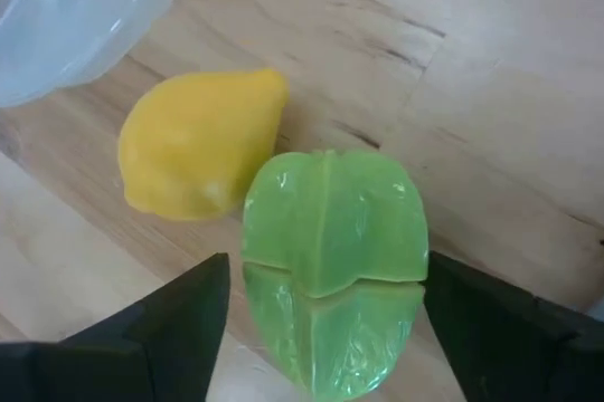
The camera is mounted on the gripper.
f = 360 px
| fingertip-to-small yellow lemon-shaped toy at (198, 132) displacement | Left: 36 mm, up: 39 mm, forward: 2 mm |
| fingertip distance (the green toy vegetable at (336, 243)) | 26 mm |
